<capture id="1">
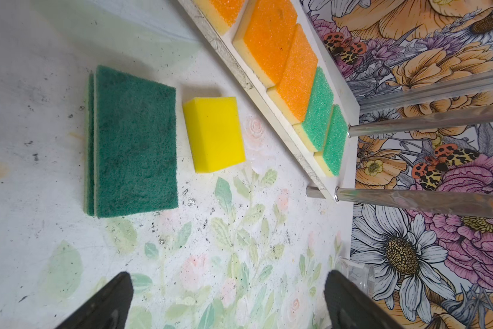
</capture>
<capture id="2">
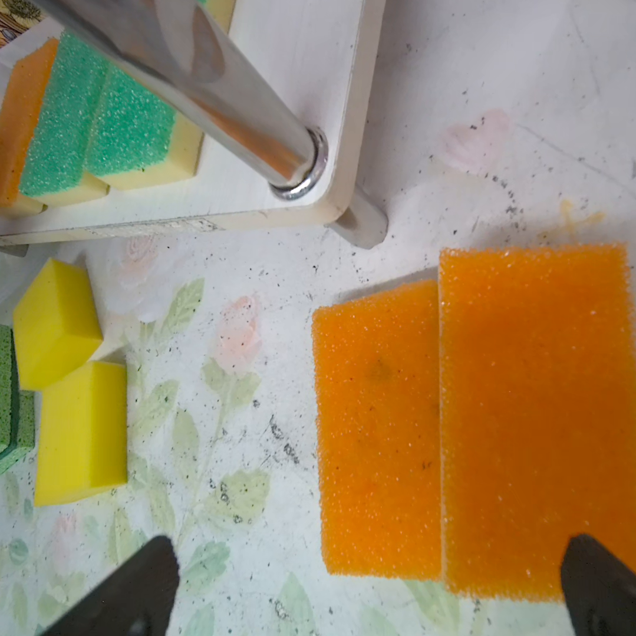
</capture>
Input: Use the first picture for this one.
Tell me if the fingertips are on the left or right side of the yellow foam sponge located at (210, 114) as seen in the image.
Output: Right.
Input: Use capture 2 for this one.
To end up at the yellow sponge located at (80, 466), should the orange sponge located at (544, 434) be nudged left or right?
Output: Left.
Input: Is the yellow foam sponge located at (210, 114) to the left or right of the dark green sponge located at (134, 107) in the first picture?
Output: Right.
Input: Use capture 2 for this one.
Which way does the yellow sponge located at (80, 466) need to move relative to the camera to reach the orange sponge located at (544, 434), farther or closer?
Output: Closer.
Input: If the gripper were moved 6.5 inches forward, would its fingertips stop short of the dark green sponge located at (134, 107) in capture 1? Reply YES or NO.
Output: NO.
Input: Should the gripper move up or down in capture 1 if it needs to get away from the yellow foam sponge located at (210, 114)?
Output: Down.
